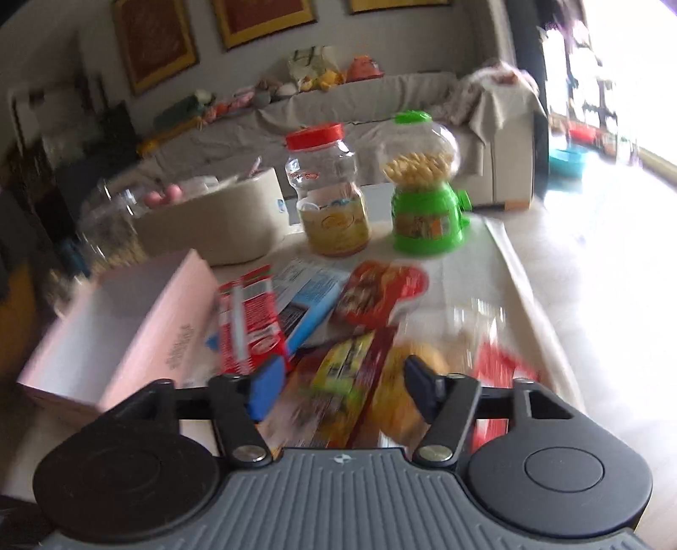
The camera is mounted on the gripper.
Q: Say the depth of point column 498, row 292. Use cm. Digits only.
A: 26.1
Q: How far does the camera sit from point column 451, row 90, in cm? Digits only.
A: 155.7
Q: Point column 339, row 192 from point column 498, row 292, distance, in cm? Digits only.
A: 19.3
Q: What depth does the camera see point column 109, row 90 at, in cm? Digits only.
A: 175.2
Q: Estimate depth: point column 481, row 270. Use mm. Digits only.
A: 291
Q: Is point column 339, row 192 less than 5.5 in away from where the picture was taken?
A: no
